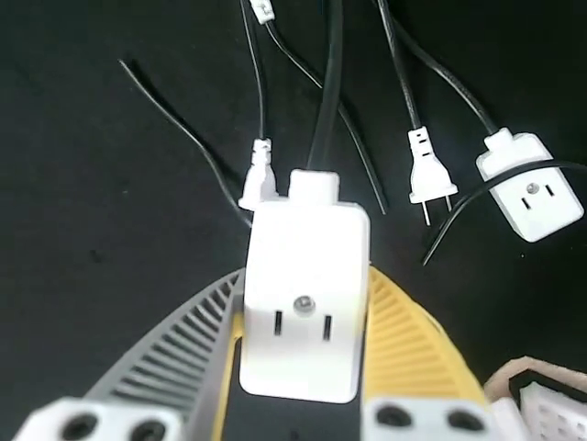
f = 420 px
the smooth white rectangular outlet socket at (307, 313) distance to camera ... 11.6 centimeters.
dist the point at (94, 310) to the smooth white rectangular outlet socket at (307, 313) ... 21.8 centimeters.
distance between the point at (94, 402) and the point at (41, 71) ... 24.6 centimeters.
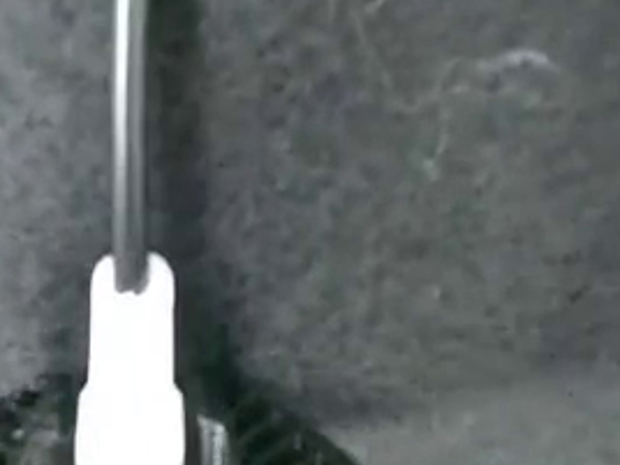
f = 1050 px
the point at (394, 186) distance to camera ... 9.7 centimeters.
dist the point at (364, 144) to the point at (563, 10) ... 1.9 centimeters.
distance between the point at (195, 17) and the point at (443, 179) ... 2.7 centimeters.
